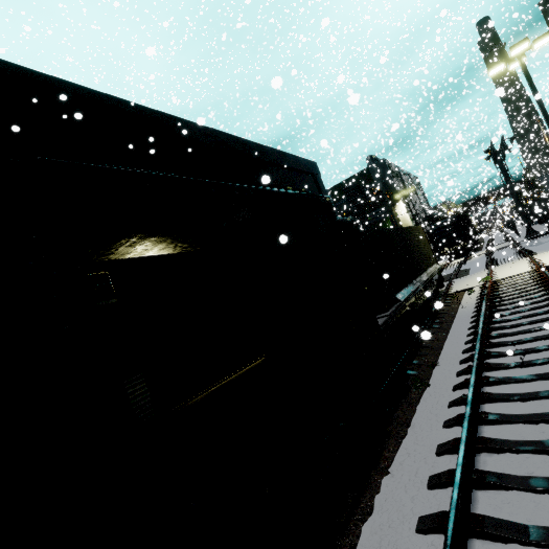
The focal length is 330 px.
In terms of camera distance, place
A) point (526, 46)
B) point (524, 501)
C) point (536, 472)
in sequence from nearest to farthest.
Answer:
point (524, 501) < point (536, 472) < point (526, 46)

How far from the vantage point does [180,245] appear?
24.0 feet

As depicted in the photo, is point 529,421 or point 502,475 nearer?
point 502,475

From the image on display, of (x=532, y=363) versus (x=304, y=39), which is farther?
(x=304, y=39)

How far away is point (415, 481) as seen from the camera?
4703 millimetres

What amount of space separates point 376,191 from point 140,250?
23.6 meters

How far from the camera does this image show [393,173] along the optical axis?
154 feet

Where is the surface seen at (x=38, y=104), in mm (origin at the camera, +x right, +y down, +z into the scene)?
(-6213, -4464, 8502)

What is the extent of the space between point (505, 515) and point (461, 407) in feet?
8.85

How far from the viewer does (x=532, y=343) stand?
8.05m

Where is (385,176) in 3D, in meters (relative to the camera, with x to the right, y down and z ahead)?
(13.81, -12.45, 43.57)

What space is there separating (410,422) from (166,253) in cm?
616

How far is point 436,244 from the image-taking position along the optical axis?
182ft

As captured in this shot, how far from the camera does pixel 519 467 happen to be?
13.9ft

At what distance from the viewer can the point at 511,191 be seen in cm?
3443

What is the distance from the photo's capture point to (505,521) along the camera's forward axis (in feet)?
11.3

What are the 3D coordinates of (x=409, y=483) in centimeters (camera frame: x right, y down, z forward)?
(186, 292, 473)

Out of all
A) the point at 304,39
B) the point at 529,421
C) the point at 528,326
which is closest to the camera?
the point at 529,421

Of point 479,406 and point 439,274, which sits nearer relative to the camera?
point 479,406

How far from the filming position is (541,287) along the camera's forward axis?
12.8m

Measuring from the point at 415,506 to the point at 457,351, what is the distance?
6.07 metres

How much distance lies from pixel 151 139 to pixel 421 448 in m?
9.59

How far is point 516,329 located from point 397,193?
1410 inches
